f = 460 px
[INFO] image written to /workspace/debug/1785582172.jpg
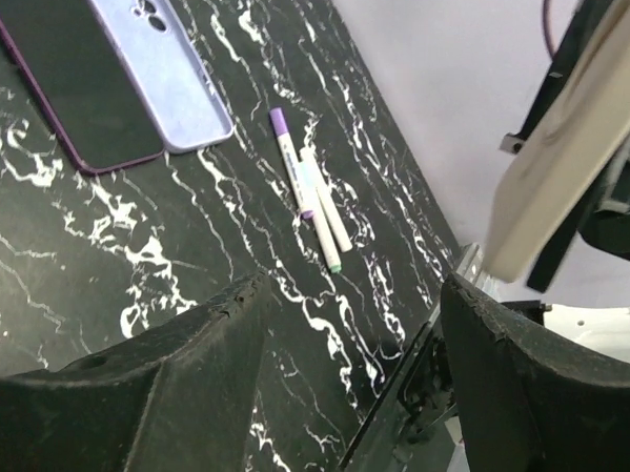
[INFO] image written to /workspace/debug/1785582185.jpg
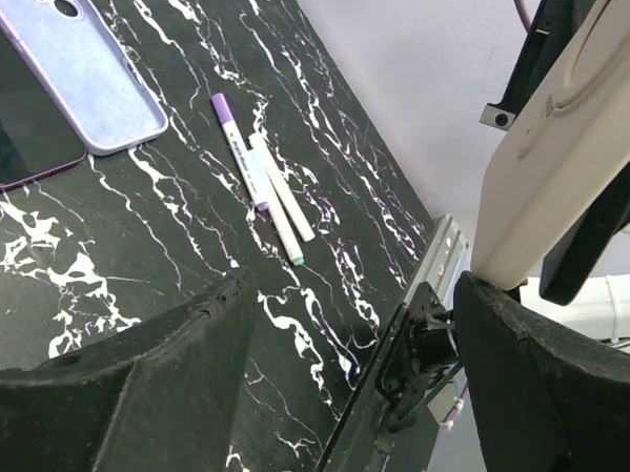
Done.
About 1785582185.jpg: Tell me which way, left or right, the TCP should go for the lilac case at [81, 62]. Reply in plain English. Relative to my fingers, the lilac case at [81, 62] is on my left.
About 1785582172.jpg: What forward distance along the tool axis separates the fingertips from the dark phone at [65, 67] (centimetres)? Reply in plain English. The forward distance from the fingertips along the approach axis to the dark phone at [65, 67] is 20.4 cm.
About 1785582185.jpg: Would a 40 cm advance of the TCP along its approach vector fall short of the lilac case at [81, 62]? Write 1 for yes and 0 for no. 0
